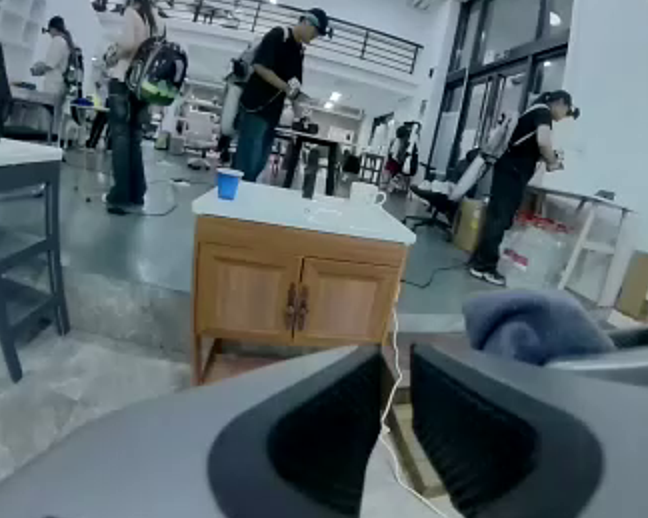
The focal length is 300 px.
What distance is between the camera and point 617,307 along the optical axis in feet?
5.355

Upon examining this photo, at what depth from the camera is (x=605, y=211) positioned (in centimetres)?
155.4

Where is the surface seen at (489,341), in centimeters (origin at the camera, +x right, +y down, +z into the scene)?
(8.3, 4.5, 14.2)

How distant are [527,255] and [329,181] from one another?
1.882 metres

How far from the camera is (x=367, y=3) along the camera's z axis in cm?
493.1

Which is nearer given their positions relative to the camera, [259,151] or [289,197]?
[289,197]

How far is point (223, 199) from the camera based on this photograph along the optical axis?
32.68 inches

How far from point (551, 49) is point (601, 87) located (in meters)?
1.239

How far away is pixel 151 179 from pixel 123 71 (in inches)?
61.93

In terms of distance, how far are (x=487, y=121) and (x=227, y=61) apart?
502.6cm

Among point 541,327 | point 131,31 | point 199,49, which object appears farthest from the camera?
point 199,49

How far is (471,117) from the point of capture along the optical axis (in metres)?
4.133

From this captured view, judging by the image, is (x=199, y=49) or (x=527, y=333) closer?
(x=527, y=333)

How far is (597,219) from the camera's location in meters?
1.608

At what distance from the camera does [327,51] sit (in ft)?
17.627

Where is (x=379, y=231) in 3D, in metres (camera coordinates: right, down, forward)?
(0.150, -0.075, 0.822)

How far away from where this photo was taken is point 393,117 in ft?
19.433

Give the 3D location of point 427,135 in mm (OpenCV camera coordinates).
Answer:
(1942, -2371, 5224)

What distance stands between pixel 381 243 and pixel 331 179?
214.0 centimetres

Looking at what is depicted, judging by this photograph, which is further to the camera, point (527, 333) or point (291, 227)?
point (291, 227)

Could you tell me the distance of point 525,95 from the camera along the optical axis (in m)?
2.901

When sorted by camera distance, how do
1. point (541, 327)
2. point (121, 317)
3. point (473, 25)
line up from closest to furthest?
point (541, 327) → point (121, 317) → point (473, 25)

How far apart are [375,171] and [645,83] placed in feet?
15.025
